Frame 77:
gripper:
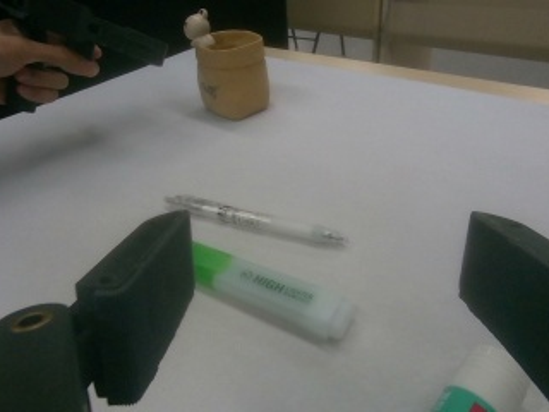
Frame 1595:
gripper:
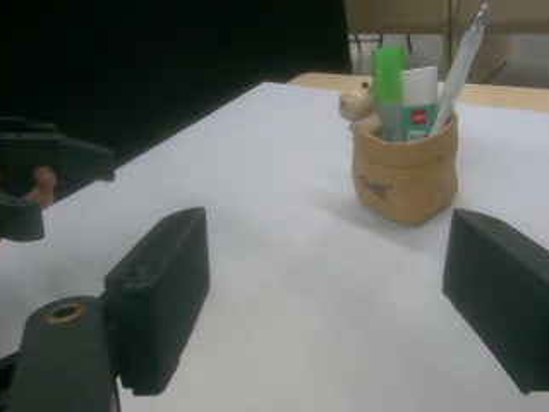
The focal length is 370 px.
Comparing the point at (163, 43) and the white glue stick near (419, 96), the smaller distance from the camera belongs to the white glue stick near (419, 96).
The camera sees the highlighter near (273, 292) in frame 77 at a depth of 207 mm.
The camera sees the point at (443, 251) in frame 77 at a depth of 233 mm.
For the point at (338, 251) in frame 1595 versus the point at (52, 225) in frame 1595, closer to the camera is the point at (338, 251) in frame 1595.
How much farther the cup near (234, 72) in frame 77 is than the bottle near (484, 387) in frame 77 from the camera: 241 mm.
